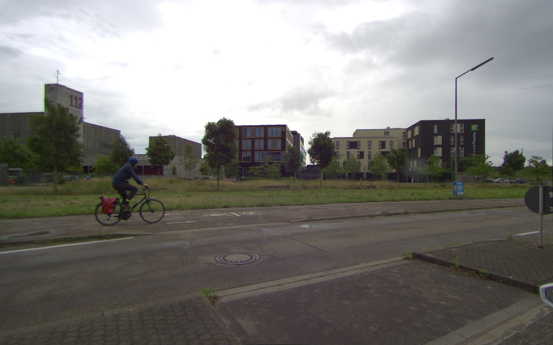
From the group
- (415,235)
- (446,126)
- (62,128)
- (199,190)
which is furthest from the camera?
(446,126)

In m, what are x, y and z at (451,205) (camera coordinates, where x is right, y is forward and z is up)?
(8.77, 14.42, -1.51)

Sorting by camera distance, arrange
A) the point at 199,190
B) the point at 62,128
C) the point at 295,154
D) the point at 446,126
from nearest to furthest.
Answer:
the point at 62,128, the point at 199,190, the point at 295,154, the point at 446,126

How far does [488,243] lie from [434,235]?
1.45m

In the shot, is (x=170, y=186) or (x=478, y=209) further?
(x=170, y=186)

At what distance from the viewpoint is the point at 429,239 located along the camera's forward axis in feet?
22.7

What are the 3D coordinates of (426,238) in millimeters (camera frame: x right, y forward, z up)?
(3782, 7236, -1566)

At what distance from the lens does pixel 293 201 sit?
1454 cm

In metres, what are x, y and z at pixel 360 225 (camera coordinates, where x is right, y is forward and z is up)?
(2.57, 8.89, -1.53)

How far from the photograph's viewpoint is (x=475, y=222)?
9.47 m

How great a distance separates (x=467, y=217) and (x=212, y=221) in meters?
9.55

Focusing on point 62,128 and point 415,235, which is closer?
point 415,235

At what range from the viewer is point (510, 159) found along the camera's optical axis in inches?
1802

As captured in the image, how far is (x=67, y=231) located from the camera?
7394 millimetres

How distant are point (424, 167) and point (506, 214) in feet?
157

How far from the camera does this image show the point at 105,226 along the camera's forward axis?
8.04 meters

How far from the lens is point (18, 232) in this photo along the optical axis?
7.29 metres

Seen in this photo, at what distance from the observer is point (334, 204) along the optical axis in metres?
14.3

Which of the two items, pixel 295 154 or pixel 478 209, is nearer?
pixel 478 209

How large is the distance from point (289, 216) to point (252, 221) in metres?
1.46

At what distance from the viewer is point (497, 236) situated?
24.3 feet

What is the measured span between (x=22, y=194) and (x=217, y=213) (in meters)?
18.7

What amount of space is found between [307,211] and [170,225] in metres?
5.51
